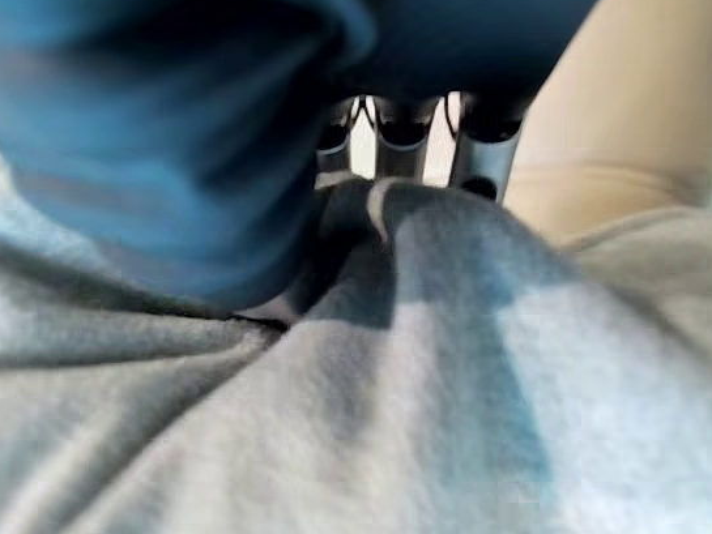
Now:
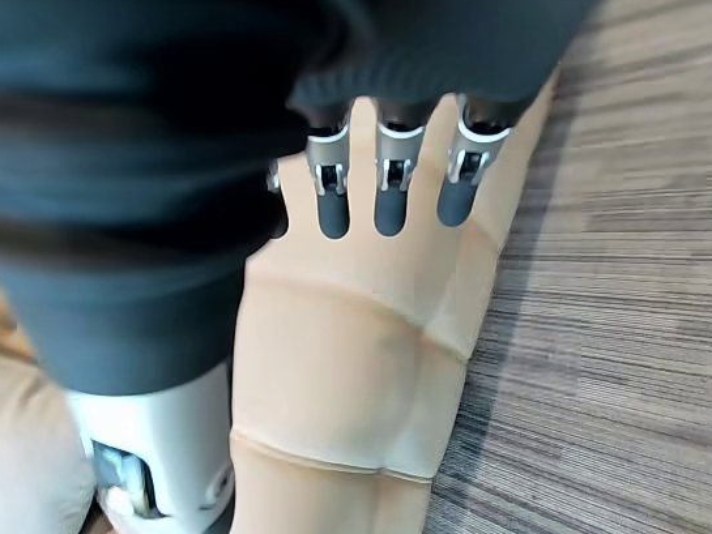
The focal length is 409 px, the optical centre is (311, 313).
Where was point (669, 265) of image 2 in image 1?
out of view
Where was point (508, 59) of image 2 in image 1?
on the gripper
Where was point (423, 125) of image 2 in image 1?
on the gripper
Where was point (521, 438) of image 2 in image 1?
out of view
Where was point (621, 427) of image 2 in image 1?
out of view
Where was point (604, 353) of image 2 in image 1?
out of view
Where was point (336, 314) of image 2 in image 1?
out of view
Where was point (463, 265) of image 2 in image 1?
out of view
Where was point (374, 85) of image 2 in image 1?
on the gripper
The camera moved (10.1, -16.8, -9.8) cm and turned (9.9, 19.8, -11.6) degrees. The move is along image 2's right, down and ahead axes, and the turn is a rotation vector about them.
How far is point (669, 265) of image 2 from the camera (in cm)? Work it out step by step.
In image 1: out of view, so can't triangulate
Depth by eye ≈ 55.5 cm
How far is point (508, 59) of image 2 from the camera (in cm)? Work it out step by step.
In image 1: it moves with the camera, so can't triangulate
Depth by eye ≈ 6.8 cm
